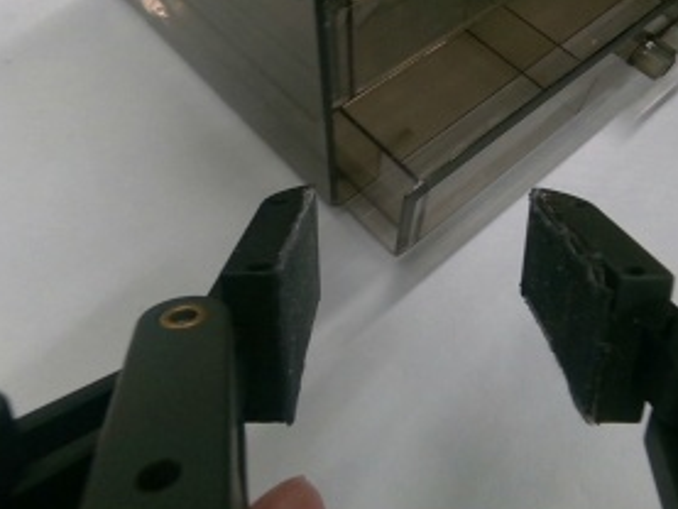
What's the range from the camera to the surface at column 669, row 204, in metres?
0.154 metres
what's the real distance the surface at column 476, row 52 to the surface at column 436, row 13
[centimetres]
5.8 centimetres
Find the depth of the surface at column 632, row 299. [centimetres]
7.0 centimetres
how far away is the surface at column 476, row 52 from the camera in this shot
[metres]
0.176 metres
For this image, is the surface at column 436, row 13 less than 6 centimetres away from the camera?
nope
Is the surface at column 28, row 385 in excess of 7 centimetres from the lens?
yep
